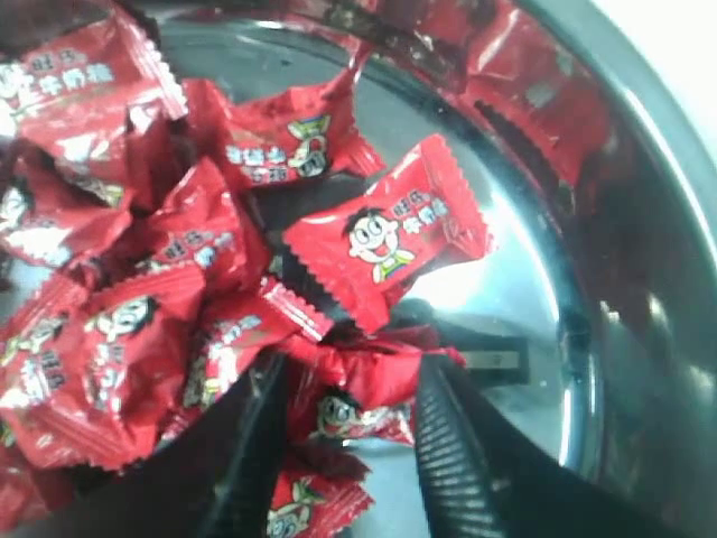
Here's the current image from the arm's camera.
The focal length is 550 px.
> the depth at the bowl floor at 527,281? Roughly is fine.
Approx. 14 centimeters
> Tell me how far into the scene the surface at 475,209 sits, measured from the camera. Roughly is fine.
Approx. 13 centimeters
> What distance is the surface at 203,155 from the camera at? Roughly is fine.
Approx. 12 centimeters
